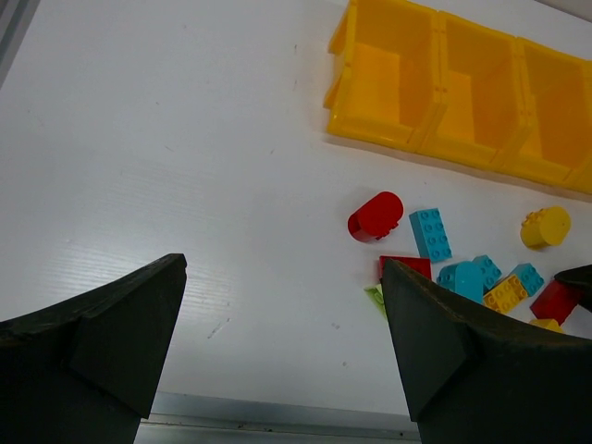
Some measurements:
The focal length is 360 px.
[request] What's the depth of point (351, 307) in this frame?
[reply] Looks like 0.404 meters.
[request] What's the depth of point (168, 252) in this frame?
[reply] Looks like 0.370 meters.
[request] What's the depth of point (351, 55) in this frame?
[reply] Looks like 0.401 meters.
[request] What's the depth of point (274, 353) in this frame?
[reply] Looks like 0.371 meters.
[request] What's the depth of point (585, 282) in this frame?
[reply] Looks like 0.432 meters.
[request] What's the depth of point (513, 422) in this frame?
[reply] Looks like 0.063 meters.
